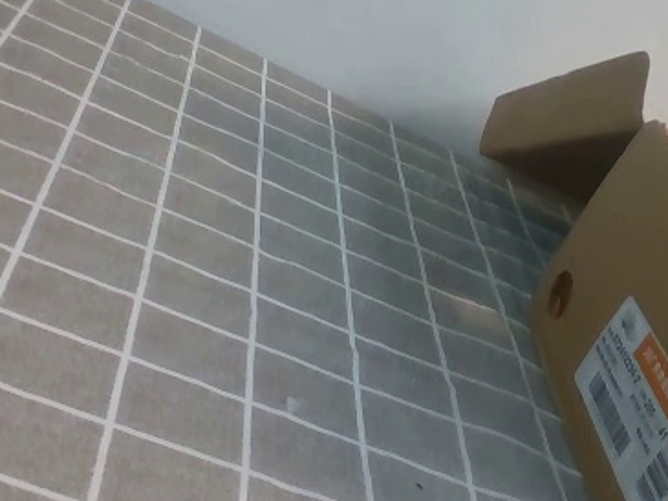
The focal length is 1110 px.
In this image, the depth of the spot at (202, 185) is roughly 564 mm.
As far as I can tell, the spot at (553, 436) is 515 mm from the camera.
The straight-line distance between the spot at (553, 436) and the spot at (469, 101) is 333 mm.
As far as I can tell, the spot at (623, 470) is 459 mm from the camera.
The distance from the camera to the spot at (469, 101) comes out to 786 mm.
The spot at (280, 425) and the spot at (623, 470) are 145 mm apart.
